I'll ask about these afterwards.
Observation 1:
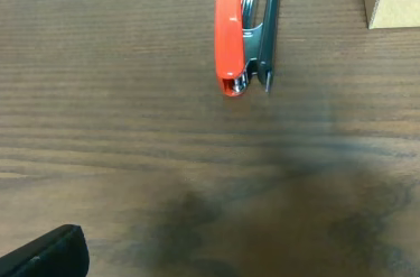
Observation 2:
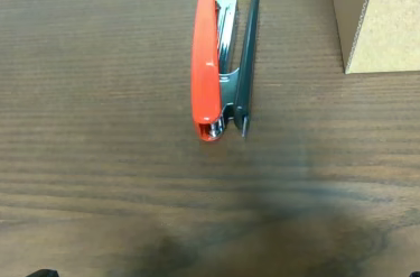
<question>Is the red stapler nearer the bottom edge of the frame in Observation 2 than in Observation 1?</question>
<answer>yes</answer>
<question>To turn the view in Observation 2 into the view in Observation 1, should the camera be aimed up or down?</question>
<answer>down</answer>
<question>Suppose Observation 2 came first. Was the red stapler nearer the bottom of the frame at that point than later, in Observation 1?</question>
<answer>yes</answer>
